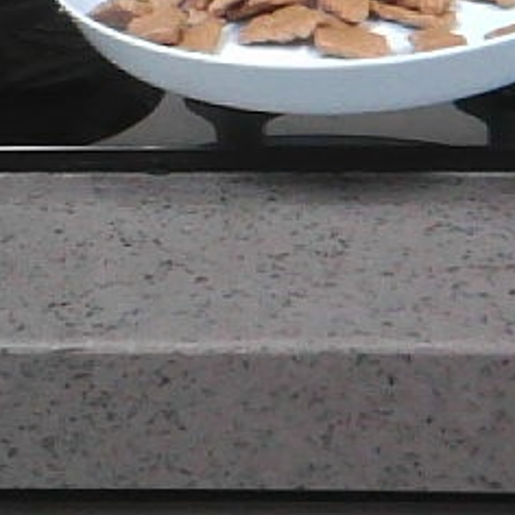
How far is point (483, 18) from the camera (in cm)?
30.1
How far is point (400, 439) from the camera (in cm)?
24.1
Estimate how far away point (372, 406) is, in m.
0.238
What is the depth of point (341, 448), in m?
0.242
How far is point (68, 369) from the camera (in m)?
0.235
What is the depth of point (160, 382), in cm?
23.6
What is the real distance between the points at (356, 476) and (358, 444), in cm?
0.9
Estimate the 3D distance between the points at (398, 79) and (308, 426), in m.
0.082
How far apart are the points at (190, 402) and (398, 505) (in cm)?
7.6
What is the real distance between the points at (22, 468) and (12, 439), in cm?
0.8
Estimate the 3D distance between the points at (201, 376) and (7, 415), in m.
0.045
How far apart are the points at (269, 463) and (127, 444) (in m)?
0.032
